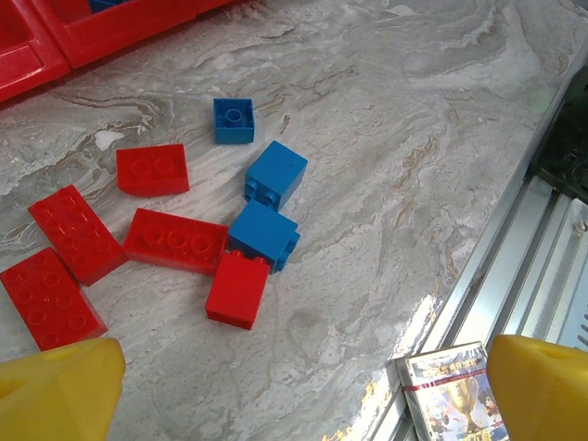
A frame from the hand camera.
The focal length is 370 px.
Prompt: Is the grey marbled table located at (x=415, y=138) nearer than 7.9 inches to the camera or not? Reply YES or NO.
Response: NO

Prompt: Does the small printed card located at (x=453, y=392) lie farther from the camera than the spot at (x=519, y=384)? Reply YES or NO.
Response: YES

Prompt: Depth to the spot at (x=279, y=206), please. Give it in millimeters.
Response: The camera is 278 millimeters from the spot at (x=279, y=206).

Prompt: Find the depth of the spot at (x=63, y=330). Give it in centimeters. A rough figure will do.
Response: I'd say 21 centimeters.

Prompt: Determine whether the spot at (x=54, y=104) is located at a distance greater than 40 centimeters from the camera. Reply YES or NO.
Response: NO

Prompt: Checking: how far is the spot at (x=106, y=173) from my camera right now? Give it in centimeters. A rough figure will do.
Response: Estimated at 28 centimeters.

